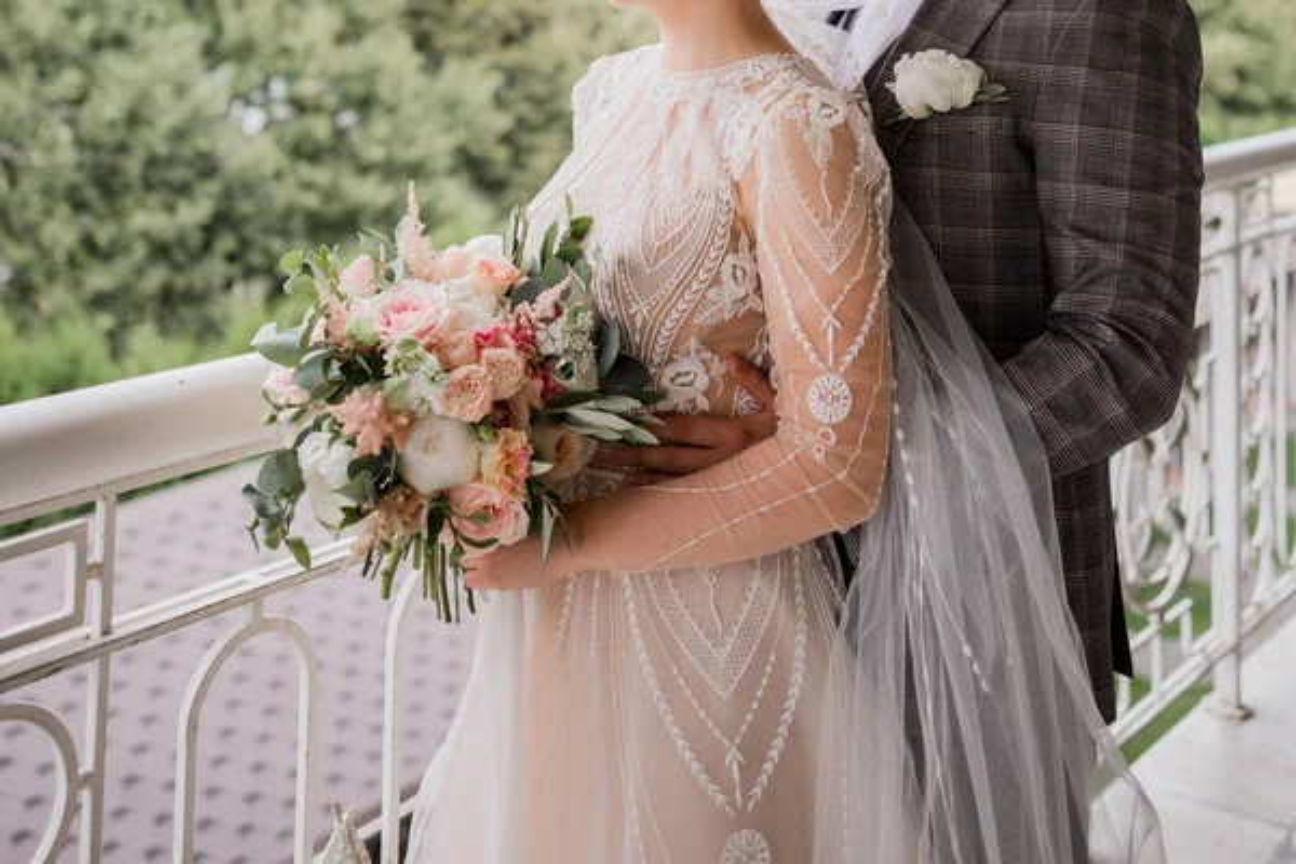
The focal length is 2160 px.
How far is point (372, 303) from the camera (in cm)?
181.5
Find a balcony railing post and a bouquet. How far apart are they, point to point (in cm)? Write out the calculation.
Balcony railing post: at (1227, 467), depth ≈ 349.8 cm
Bouquet: at (441, 396), depth ≈ 176.7 cm
Difference in the image plane ≈ 111.3 cm
Depth difference = 349.8 - 176.7 = 173.1 cm
Distance = sqrt(difference in the image plane^2 + depth difference^2) = sqrt(111.3^2 + 173.1^2) = 205.8 cm
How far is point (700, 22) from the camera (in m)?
2.005
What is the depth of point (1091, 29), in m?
2.020
